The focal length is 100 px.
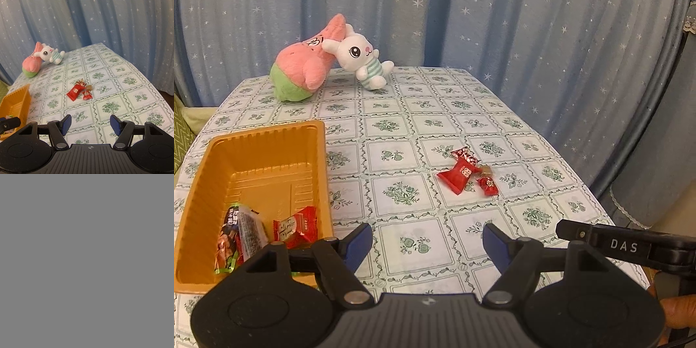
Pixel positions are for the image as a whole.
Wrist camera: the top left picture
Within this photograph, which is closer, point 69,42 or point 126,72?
point 126,72

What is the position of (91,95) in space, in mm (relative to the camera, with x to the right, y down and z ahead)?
(16, 30, 348)

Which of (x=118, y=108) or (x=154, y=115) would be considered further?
(x=118, y=108)

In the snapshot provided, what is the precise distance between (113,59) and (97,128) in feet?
1.175

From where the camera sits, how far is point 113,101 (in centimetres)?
30.3

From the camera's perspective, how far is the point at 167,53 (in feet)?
2.485

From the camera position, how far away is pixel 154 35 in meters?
0.671

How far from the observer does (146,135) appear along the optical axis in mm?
59

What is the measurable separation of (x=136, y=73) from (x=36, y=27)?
903 mm

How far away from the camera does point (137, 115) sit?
24.0cm

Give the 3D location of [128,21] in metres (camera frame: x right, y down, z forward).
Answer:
(0.328, -0.543, 0.633)

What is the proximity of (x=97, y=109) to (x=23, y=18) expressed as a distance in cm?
107.7

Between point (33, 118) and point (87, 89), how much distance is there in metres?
0.237

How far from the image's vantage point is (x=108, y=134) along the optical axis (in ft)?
0.745

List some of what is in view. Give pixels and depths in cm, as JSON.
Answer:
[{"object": "large red packet", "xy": [75, 92], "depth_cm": 35.4}, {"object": "red-and-white wrapper", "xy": [81, 82], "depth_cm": 39.1}, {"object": "brown candy", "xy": [90, 87], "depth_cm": 36.8}, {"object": "orange plastic tray", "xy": [17, 99], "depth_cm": 43.3}, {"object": "white rabbit plush", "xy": [49, 53], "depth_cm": 58.7}, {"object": "small red candy", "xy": [87, 94], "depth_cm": 33.7}]

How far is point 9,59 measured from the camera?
992 millimetres

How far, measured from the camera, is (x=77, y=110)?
0.314 meters

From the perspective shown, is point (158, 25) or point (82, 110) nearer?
point (82, 110)
